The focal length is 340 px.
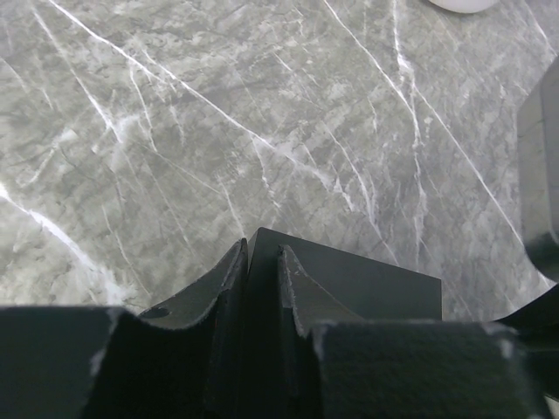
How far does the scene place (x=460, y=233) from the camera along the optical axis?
22.4cm

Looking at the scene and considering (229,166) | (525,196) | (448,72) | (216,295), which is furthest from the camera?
(448,72)

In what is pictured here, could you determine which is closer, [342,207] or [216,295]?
[216,295]

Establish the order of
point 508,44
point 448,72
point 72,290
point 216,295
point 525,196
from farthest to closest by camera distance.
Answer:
point 508,44 > point 448,72 > point 72,290 > point 216,295 > point 525,196

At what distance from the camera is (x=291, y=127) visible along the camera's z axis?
215 mm

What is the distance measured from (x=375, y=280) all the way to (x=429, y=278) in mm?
31

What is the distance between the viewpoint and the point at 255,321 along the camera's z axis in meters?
0.135

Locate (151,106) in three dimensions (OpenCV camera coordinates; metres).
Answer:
(-0.071, -0.059, 0.192)

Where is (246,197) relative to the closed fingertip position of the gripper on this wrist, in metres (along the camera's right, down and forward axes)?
(-0.011, -0.025, 0.039)

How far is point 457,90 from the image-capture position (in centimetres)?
28.3

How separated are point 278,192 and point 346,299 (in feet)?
0.233

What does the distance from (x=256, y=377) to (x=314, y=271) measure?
5.2cm

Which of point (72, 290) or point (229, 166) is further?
point (229, 166)

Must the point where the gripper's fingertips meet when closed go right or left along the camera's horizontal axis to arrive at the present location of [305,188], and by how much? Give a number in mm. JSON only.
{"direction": "right", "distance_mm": 22}

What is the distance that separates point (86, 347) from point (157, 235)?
5.52 inches

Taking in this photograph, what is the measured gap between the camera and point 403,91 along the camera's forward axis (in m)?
0.261

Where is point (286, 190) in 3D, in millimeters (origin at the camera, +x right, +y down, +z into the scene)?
(5, -12, 197)

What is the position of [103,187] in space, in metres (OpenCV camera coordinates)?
(-0.086, -0.012, 0.167)

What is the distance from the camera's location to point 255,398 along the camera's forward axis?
124mm

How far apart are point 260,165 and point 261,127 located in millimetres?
27

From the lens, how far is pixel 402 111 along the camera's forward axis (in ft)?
0.827

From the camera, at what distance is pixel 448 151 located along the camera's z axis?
251 mm

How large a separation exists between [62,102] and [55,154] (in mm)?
31

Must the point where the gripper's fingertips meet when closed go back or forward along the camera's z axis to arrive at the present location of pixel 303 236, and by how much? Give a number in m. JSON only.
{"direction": "forward", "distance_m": 0.040}

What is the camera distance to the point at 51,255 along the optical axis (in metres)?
0.149

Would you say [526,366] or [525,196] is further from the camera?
[525,196]

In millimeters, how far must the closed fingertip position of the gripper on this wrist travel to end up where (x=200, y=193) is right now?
55
